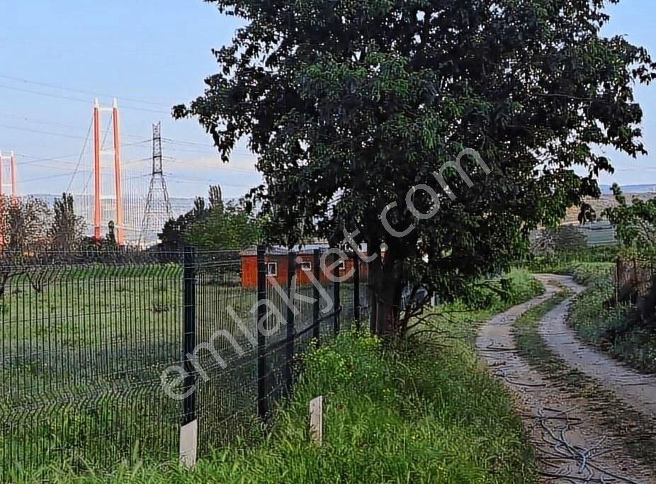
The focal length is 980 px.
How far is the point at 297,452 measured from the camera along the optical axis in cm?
712

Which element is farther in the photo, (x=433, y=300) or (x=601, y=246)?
(x=601, y=246)

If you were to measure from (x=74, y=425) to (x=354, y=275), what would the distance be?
849 centimetres

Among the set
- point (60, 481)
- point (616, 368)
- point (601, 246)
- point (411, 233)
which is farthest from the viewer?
point (601, 246)

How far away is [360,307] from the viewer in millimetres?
15419

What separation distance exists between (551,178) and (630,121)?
122 centimetres

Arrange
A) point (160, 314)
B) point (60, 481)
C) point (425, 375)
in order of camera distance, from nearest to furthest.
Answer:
point (60, 481)
point (160, 314)
point (425, 375)

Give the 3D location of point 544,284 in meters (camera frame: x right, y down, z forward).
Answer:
(10.96, 2.16, 49.38)

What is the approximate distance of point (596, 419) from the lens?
11.9 m

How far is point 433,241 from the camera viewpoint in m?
12.9

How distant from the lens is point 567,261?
6647 cm

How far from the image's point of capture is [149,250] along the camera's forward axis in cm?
602

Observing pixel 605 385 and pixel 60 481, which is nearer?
pixel 60 481

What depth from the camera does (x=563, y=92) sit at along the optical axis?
40.0 ft

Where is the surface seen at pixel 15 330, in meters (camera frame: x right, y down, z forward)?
(-1.56, 0.44, 4.89)

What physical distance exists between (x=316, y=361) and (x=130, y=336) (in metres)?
4.17

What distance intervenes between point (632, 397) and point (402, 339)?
130 inches

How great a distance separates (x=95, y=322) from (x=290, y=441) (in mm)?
2434

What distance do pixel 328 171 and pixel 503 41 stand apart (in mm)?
2688

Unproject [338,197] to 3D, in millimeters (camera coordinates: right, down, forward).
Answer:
(135, -582, 12869)

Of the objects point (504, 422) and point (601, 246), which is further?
point (601, 246)

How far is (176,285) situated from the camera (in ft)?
21.7

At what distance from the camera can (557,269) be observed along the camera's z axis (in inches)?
2513
